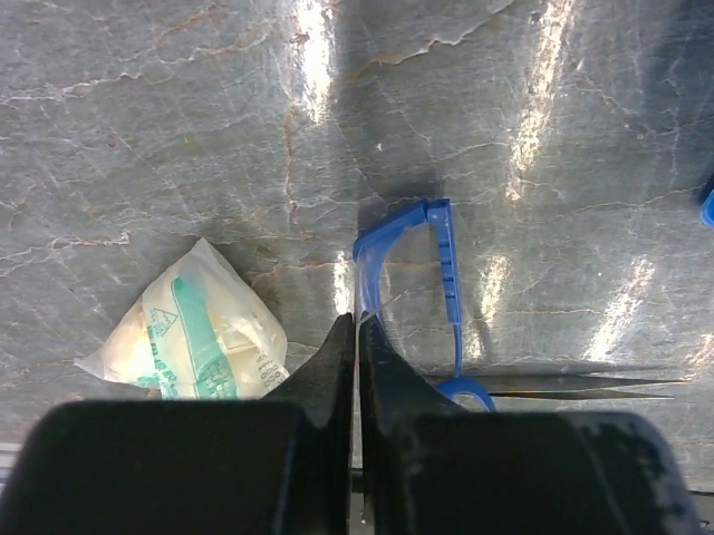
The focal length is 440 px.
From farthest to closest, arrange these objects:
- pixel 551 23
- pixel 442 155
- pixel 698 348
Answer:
pixel 698 348 → pixel 442 155 → pixel 551 23

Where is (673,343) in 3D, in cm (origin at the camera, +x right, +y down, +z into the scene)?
(13.1, 3.2, 18.3)

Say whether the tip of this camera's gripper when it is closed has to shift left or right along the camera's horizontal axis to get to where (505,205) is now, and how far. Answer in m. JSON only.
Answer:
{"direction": "right", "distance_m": 0.049}

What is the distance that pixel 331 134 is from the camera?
0.13 metres

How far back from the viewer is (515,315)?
0.586 feet

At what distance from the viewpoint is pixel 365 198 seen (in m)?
0.15

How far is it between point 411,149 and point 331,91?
0.095ft

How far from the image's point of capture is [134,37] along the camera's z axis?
0.12 metres

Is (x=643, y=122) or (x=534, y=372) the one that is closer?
(x=643, y=122)

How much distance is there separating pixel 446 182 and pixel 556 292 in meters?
0.07

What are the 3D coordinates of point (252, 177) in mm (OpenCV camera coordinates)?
(-37, -30, 144)

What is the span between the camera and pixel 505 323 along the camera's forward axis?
0.598 ft

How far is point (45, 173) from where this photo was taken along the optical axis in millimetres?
149

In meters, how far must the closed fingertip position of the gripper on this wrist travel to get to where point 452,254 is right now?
0.04

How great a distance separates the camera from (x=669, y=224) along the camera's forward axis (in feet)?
0.47

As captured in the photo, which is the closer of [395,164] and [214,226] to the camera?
[395,164]

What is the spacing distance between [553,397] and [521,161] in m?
0.13

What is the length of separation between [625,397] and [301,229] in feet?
0.58

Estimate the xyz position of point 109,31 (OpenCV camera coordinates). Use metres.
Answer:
(-0.068, -0.064, 0.117)

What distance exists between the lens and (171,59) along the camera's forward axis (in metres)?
0.12

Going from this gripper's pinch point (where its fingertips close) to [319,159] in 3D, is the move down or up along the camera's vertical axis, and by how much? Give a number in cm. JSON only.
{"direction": "up", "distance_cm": 5.3}

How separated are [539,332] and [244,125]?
14.1 centimetres

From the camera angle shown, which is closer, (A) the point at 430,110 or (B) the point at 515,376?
(A) the point at 430,110

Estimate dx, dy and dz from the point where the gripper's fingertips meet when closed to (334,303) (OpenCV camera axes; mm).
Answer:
(-10, -4, 33)

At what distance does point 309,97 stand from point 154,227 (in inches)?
3.14

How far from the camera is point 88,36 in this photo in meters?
0.12

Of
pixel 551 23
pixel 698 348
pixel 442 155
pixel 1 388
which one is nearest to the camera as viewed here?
pixel 551 23
